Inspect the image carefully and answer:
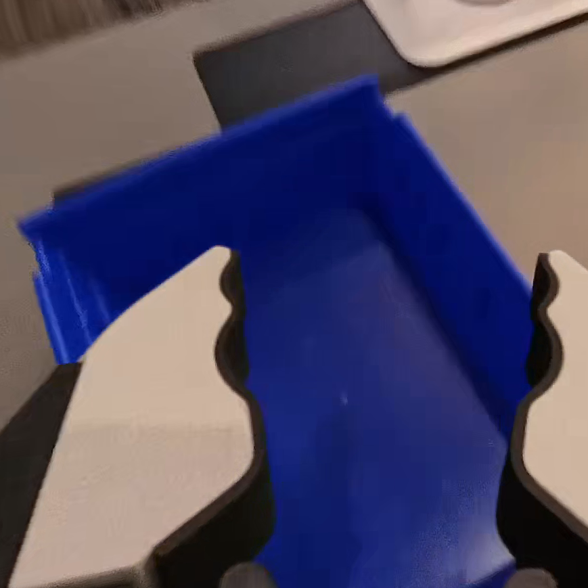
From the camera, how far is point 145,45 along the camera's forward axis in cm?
50.6

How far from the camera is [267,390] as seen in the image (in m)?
0.359

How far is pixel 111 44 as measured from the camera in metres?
0.513

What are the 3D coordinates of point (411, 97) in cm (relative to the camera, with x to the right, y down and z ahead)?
(10.0, -16.3, 43.4)

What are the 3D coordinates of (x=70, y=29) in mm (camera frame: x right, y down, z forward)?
(-594, -738, 1646)

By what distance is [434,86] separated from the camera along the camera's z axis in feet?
1.427

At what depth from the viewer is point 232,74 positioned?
18.75 inches

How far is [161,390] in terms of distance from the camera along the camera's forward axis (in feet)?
0.294

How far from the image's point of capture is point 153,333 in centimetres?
10.2

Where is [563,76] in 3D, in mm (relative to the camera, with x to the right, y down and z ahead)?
(226, -182, 416)

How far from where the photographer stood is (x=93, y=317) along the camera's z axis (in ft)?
1.082

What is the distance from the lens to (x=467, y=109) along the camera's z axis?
0.420 meters
